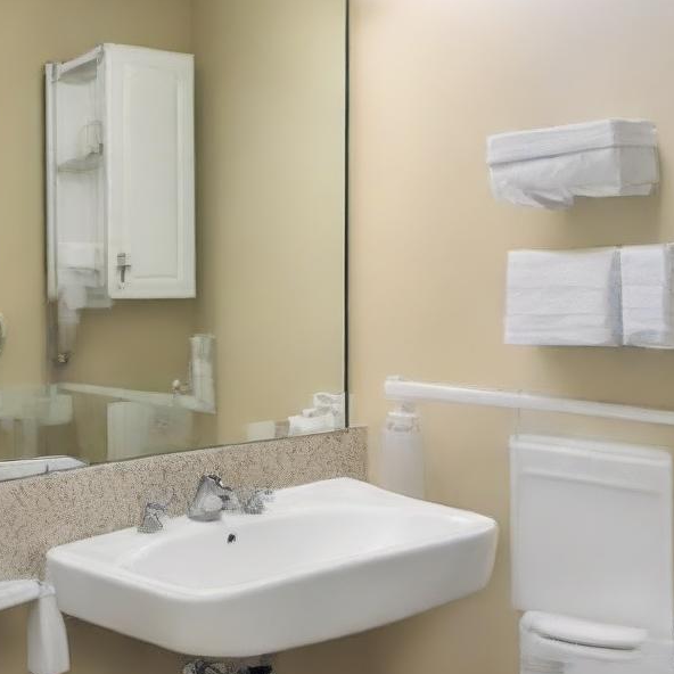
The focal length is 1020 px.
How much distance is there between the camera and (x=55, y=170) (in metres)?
1.92

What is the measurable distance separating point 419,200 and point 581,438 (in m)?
0.66

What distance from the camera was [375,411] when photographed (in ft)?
8.26

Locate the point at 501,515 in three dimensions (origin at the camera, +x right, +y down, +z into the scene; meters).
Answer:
(0.36, 0.39, 2.29)

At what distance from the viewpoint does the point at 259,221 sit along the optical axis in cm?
231

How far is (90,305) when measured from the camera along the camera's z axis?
1.99 m

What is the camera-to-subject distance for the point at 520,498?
2.22 m

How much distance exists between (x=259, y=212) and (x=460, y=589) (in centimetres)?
93

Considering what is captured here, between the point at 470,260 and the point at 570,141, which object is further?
the point at 470,260

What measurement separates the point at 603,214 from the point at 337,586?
3.00 ft

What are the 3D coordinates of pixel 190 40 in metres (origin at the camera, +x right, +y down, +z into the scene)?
(-0.31, -0.64, 2.16)

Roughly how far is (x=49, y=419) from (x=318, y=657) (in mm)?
965

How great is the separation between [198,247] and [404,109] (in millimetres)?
607

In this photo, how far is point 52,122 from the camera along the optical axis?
1913 mm

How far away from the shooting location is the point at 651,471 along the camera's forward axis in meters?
2.01

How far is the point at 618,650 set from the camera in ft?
6.69

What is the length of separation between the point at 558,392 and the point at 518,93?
0.64 metres

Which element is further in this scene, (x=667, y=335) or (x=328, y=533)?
(x=328, y=533)

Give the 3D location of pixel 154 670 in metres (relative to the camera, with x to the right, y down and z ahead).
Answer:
(-0.38, 0.70, 2.14)

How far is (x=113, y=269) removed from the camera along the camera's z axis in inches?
80.2
